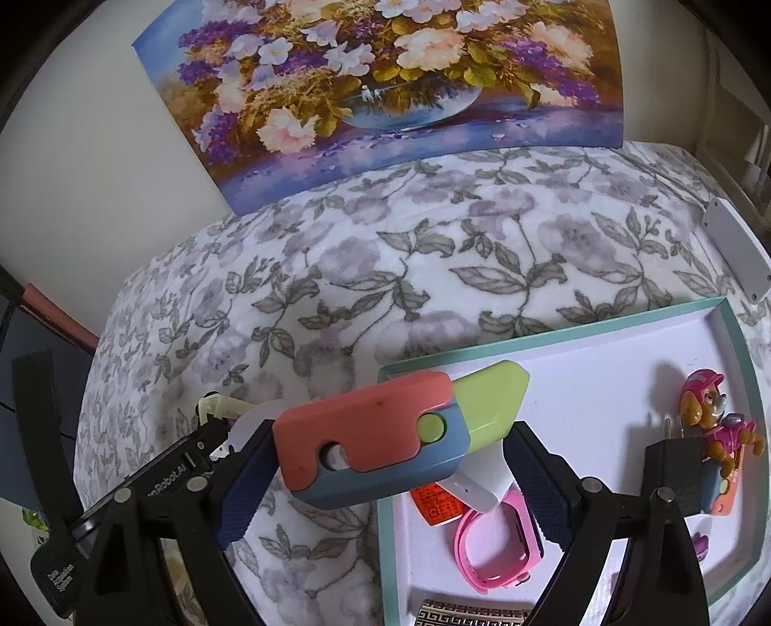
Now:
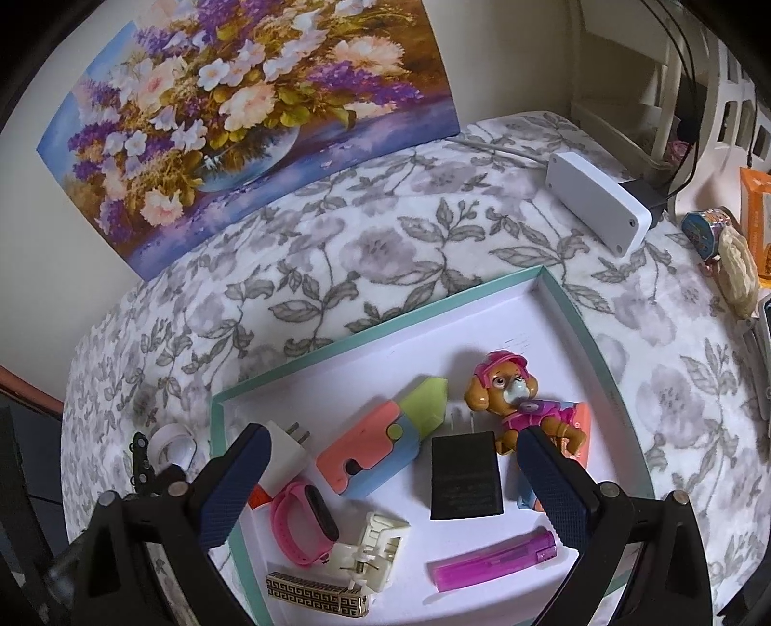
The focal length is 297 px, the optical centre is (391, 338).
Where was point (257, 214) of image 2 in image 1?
[410, 166]
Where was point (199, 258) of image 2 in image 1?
[326, 198]
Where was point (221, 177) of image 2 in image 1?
[377, 114]
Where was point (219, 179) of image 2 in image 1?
[374, 116]
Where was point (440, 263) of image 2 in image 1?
[638, 270]
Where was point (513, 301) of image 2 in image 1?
[695, 323]
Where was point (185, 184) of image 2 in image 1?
[327, 110]
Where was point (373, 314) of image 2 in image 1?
[586, 304]
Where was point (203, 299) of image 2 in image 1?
[337, 243]
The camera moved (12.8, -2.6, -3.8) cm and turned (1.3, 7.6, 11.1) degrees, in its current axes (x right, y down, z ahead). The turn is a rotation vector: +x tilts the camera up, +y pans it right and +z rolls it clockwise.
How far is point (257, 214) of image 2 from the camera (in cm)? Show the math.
Match in image 1: (410, 166)
Lens distortion: too large to triangulate
Depth: about 36.2 cm
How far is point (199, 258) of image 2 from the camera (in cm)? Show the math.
Match in image 1: (326, 198)
Lens distortion: too large to triangulate
Depth: about 36.6 cm
